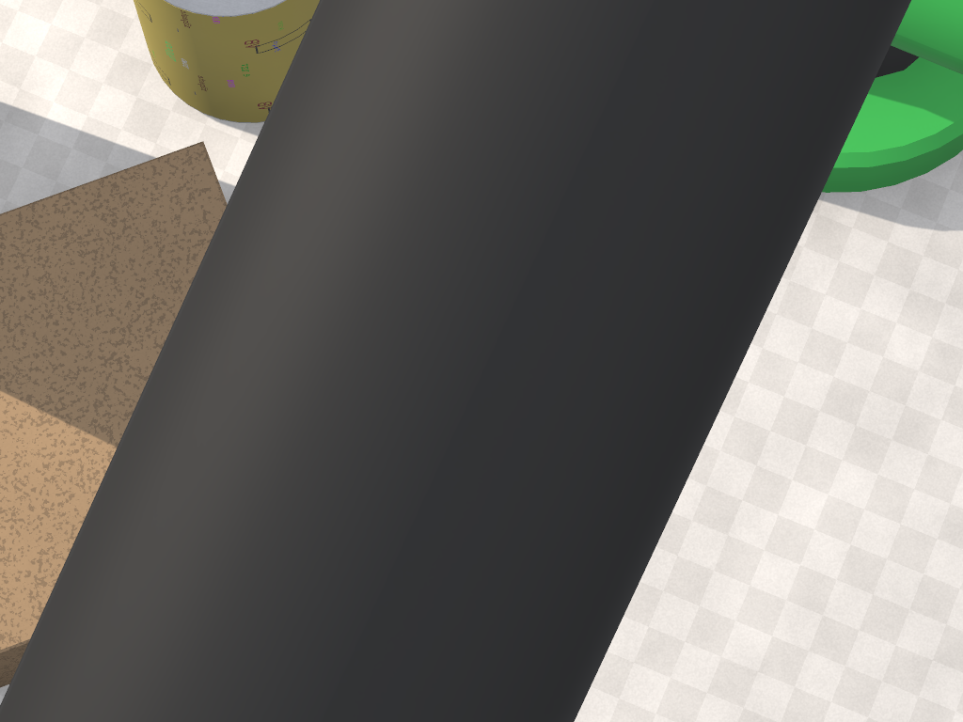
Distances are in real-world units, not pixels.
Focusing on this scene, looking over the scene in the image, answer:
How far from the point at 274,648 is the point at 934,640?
0.59 metres

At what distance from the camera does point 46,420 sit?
0.93 meters

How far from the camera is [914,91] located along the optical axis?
98.0 centimetres

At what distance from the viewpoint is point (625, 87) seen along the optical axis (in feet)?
1.31

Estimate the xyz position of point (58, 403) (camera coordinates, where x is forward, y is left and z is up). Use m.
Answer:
(0.931, 0.136, -0.014)

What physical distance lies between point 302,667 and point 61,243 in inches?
21.91

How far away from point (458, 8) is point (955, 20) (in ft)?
1.60

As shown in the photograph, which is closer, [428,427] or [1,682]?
[428,427]

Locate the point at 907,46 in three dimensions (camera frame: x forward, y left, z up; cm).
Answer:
(89.8, -13.2, 9.8)

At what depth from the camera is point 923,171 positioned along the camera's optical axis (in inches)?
39.45

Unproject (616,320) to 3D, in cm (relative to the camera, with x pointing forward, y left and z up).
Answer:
(40.7, -1.9, 0.6)

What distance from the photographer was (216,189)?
3.117ft

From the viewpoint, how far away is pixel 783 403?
98.9 centimetres

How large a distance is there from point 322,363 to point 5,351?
54.6 cm

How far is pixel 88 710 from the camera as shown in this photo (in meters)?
0.42

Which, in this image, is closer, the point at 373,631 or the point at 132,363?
the point at 373,631

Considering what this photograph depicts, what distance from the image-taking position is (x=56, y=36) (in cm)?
102.2

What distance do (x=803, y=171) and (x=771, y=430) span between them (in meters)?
0.57

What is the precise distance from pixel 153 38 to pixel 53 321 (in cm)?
10.3

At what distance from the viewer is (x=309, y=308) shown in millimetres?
409
